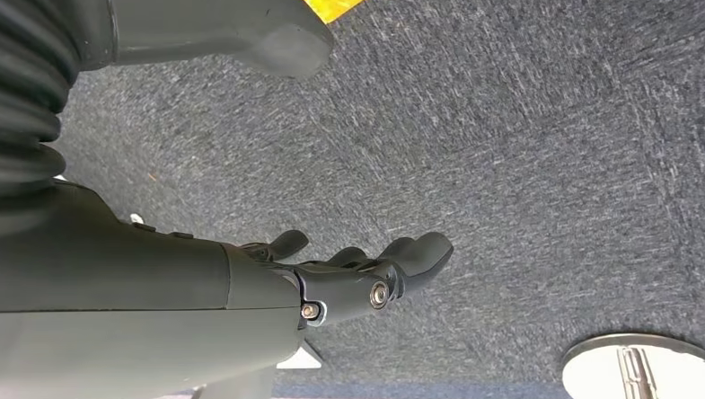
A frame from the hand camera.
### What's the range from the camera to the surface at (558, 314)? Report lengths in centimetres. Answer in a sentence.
From the viewpoint of this photo, the surface at (558, 314) is 50.1 cm away.

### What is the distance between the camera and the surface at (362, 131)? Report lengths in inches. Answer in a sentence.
The surface at (362, 131) is at a depth of 16.7 in.

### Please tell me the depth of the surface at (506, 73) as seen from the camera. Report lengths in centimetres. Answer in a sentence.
The camera sees the surface at (506, 73) at a depth of 35.2 cm.

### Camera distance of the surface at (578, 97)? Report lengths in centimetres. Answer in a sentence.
Seen from the camera, the surface at (578, 97) lies at a depth of 34.7 cm.

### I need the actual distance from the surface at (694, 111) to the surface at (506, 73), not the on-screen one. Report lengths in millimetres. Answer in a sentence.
The direct distance between the surface at (694, 111) and the surface at (506, 73) works out to 151 mm.

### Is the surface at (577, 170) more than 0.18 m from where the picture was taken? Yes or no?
Yes.

